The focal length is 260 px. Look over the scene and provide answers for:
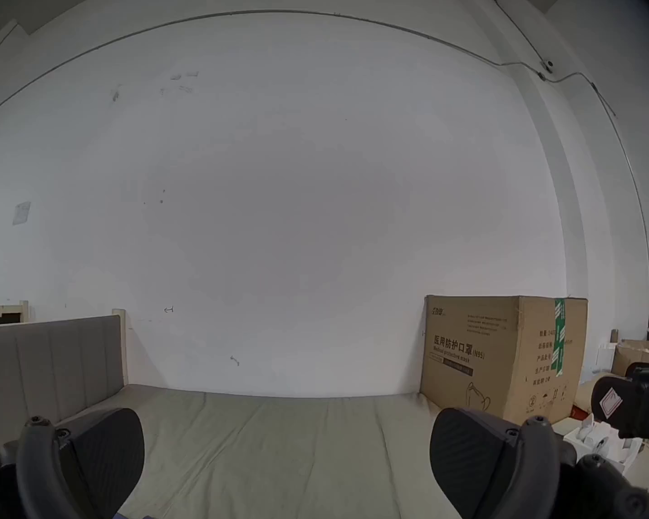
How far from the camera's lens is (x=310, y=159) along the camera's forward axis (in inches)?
49.84

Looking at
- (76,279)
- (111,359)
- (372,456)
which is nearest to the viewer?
(372,456)

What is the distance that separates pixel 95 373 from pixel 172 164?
109.1 centimetres

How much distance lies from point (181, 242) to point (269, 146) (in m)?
0.66

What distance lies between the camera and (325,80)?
53.85 inches

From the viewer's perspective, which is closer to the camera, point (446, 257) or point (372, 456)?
point (372, 456)

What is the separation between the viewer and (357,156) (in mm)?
1308

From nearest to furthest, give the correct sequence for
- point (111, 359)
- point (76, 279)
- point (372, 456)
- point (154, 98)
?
1. point (372, 456)
2. point (111, 359)
3. point (76, 279)
4. point (154, 98)

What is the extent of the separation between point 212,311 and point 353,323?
2.172 ft

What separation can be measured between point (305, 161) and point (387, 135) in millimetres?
513

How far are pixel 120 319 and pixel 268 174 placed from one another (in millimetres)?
1033

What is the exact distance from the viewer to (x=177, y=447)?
0.53m

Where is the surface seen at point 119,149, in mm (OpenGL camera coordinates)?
(-1171, 708, -1120)

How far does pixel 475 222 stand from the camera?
4.491 feet

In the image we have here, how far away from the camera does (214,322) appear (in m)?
1.08

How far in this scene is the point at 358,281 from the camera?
121.4 centimetres

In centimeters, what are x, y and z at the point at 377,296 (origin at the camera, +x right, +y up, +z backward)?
(25.8, -17.1, -122.0)

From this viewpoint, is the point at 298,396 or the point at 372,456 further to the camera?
the point at 298,396

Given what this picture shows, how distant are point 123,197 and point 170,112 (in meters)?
0.58

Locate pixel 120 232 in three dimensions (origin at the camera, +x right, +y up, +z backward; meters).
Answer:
(-1.053, 0.178, -1.059)

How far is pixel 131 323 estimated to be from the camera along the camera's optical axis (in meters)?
1.00

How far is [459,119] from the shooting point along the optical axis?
147.4 centimetres
